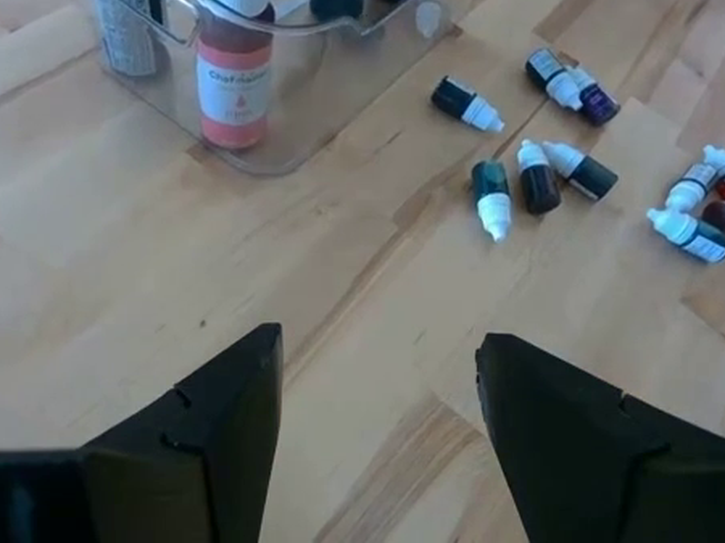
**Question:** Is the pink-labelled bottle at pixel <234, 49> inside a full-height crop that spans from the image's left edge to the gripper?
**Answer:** yes

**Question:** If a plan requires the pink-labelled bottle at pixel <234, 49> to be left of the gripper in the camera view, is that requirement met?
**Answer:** yes

